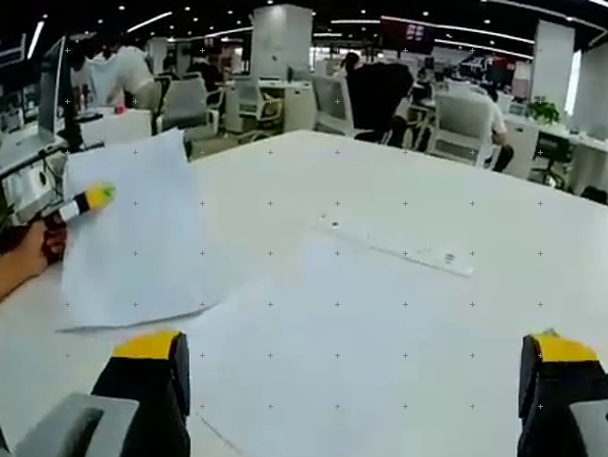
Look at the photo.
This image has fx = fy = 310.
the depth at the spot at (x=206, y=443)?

approximately 7.8 in

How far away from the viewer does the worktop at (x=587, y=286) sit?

approximately 12.7 in

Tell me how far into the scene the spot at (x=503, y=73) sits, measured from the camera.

approximately 173.5 in

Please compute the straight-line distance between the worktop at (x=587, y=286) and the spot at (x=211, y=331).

approximately 21.6 in

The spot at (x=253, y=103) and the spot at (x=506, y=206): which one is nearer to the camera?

the spot at (x=506, y=206)

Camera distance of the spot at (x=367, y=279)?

approximately 15.5 in

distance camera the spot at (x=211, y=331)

approximately 12.3 in

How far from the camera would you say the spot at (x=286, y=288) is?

approximately 14.9 in

